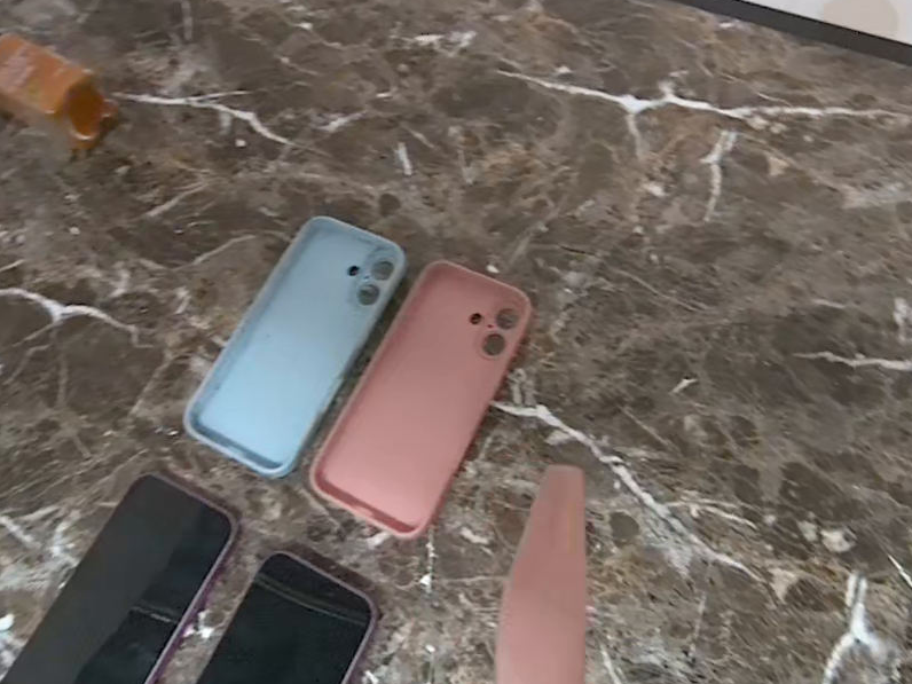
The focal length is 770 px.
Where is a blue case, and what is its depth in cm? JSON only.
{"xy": [269, 388], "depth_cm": 45.8}
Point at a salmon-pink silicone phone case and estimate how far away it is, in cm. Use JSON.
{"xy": [392, 455], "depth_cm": 43.6}
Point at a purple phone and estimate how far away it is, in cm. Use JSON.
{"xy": [285, 660], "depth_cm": 39.1}
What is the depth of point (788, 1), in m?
0.578
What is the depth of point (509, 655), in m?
0.089
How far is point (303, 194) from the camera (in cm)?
51.7
